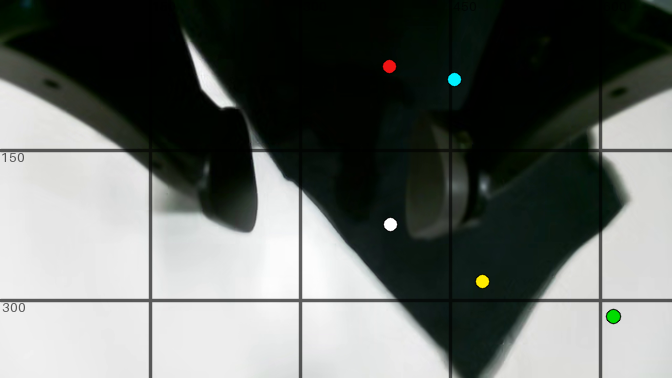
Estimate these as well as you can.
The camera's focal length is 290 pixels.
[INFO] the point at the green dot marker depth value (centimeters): 22.7
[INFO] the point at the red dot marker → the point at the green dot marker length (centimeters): 26.5
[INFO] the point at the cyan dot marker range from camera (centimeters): 19.8
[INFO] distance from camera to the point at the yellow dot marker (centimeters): 20.6
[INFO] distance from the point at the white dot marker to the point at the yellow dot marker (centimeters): 8.2
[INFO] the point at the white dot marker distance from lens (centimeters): 19.2
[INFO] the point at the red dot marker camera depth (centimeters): 18.9
